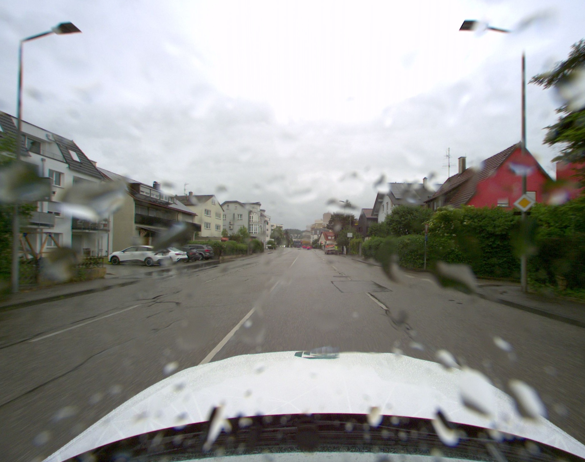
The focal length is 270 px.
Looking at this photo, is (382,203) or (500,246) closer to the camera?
(500,246)

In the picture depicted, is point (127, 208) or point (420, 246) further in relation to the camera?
point (127, 208)

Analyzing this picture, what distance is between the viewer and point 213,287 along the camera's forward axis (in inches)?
421

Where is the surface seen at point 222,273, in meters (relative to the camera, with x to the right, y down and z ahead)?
(-4.11, 2.52, 16.66)

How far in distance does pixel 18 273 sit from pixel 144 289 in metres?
3.69

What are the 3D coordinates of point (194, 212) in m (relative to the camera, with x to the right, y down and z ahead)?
(-19.23, -3.60, 56.64)

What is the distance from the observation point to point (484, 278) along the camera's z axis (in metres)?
16.1

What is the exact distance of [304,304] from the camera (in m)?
7.18

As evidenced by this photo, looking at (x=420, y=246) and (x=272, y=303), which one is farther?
(x=420, y=246)

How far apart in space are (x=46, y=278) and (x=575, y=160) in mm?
17381

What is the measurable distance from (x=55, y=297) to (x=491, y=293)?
13169 millimetres

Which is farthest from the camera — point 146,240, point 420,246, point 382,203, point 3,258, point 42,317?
point 382,203

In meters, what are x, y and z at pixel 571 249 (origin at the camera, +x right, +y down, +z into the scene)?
(7.54, 0.47, 6.81)

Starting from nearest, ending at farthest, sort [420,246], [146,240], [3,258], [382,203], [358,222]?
[3,258] → [420,246] → [146,240] → [382,203] → [358,222]

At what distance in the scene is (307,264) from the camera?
23.5 m

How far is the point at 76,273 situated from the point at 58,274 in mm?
901

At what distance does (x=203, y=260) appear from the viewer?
29.4m

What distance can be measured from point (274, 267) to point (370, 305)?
45.5ft

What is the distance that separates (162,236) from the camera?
39782mm

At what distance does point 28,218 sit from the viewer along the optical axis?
10214 millimetres

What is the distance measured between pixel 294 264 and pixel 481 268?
13625 millimetres

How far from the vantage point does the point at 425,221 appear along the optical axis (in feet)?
63.7

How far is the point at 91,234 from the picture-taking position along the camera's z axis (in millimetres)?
31087
